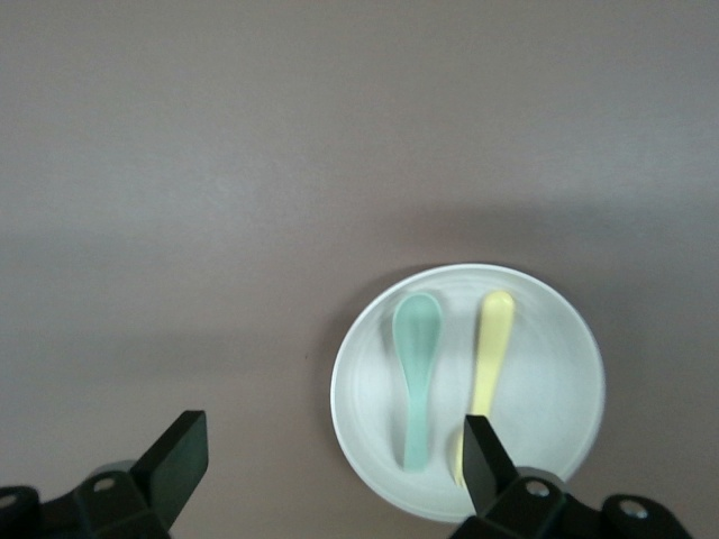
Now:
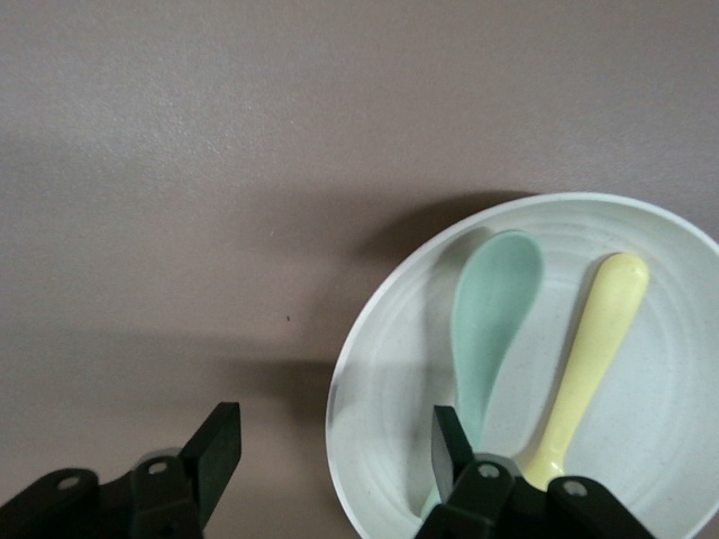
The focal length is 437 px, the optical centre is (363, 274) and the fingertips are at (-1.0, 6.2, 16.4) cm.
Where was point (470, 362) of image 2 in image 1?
[412, 369]
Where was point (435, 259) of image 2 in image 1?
[381, 311]
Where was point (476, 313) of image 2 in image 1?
[410, 340]
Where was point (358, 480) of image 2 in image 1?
[359, 446]
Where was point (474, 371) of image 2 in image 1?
[416, 374]
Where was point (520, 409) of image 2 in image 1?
[454, 394]
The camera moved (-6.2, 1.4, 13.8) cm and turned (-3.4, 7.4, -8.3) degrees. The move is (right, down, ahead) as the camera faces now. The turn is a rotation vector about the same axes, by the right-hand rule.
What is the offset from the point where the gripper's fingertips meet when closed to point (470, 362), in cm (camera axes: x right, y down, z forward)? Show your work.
Same point in image 1: (412, 369)
Lens distortion: small
Corrected for the turn = (412, 369) rotated by (3.4, -7.4, 8.3) degrees = (343, 344)
Parallax in x = 343 − 470 = -127 px
Pixels from centre = 343 − 363 = -20 px
Depth = (focal length × move right − pixels from centre × move ahead) ÷ parallax = (437 × (-6.2) − (-20) × 13.8) ÷ (-127) = (-2709.4 − (-276)) ÷ (-127) = -2433.4 ÷ (-127) = 19.2 cm
Right of the camera = (x − centre x) × depth ÷ focal length = (470 − 363) × 19.2 ÷ 437 = 4.7 cm
Down from the camera = (y − centre y) × depth ÷ focal length = (362 − 274) × 19.2 ÷ 437 = 3.9 cm
From the fingertips = (right, down, depth) − fingertips = (4.7, 3.9, 19.2) − (-1.0, 6.2, 16.4) = (5.7, -2.3, 2.8) cm
Between the fingers? no
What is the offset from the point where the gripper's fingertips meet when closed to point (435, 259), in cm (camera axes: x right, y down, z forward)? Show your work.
Same point in image 1: (381, 311)
Lens distortion: small
Corrected for the turn = (381, 311) rotated by (3.4, -7.4, 8.3) degrees = (321, 283)
Parallax in x = 321 − 435 = -114 px
Pixels from centre = 321 − 363 = -42 px
Depth = (focal length × move right − pixels from centre × move ahead) ÷ parallax = (437 × (-6.2) − (-42) × 13.8) ÷ (-114) = (-2709.4 − (-579.6)) ÷ (-114) = -2129.8 ÷ (-114) = 18.7 cm
Right of the camera = (x − centre x) × depth ÷ focal length = (435 − 363) × 18.7 ÷ 437 = 3.1 cm
Down from the camera = (y − centre y) × depth ÷ focal length = (259 − 274) × 18.7 ÷ 437 = -0.6 cm
From the fingertips = (right, down, depth) − fingertips = (3.1, -0.6, 18.7) − (-1.0, 6.2, 16.4) = (4.1, -6.8, 2.3) cm
Between the fingers? no
